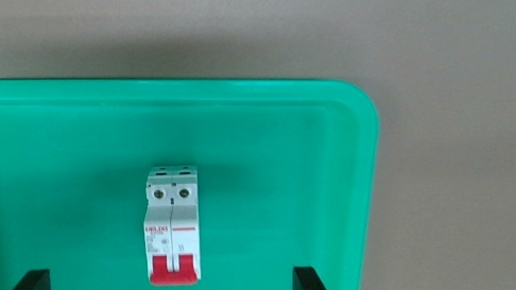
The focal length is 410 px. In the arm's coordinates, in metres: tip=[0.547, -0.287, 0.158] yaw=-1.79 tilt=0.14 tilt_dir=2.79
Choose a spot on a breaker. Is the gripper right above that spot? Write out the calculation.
Breaker: at (171, 219)
Going straight down, the gripper lands at: (186, 150)
Gap right in the picture ≈ -0.008 m
Gap up in the picture ≈ -0.027 m
Picture right, in the arm's axes = (cos(yaw), sin(yaw)) = (cos(-1.79), sin(-1.79)) = (-0.217, -0.976)
Picture up, in the arm's axes = (-sin(yaw), cos(yaw)) = (0.976, -0.217)
Move = gap right · picture right + gap up · picture up = -0.008 · (-0.217, -0.976) + (-0.027) · (0.976, -0.217) = (-0.025, 0.014) m
New position = tip + move = (0.547, -0.287) + (-0.025, 0.014) = (0.522, -0.273) m
Length of the move = √((-0.025)² + 0.014²) = 0.029 m
Lined up (within 0.02 m)? 0.029 ≥ 0.02, so no
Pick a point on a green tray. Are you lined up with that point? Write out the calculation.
Green tray: at (34, 166)
Going straight down, the gripper lands at: (186, 150)
Gap right in the picture ≈ -0.121 m
Gap up in the picture ≈ -0.013 m
Picture right, in the arm's axes = (cos(yaw), sin(yaw)) = (cos(-1.79), sin(-1.79)) = (-0.217, -0.976)
Picture up, in the arm's axes = (-sin(yaw), cos(yaw)) = (0.976, -0.217)
Move = gap right · picture right + gap up · picture up = -0.121 · (-0.217, -0.976) + (-0.013) · (0.976, -0.217) = (0.014, 0.121) m
New position = tip + move = (0.547, -0.287) + (0.014, 0.121) = (0.561, -0.166) m
Length of the move = √(0.014² + 0.121²) = 0.122 m
Lined up (within 0.02 m)? 0.122 ≥ 0.02, so no
